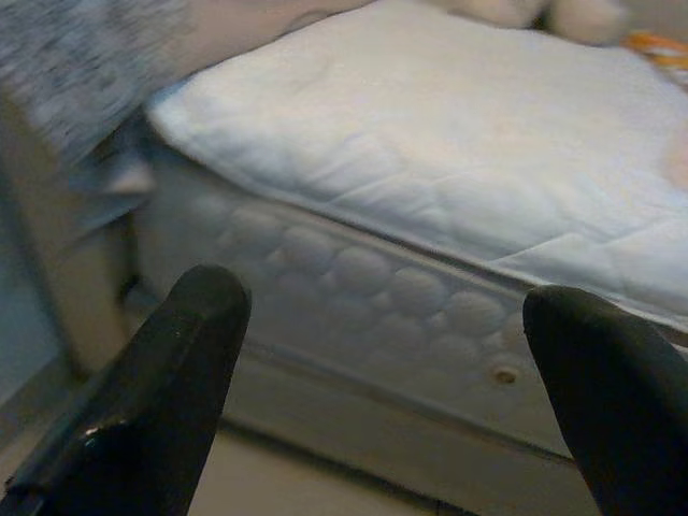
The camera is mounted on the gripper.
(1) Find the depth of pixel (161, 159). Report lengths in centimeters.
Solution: 48.3
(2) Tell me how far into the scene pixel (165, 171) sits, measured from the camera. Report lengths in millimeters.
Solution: 490
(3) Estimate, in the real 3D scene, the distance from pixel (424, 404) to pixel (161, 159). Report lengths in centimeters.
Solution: 44.0
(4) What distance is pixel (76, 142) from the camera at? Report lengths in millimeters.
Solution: 404
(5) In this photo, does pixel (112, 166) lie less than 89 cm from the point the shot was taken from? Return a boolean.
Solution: True
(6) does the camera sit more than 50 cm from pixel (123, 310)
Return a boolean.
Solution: True
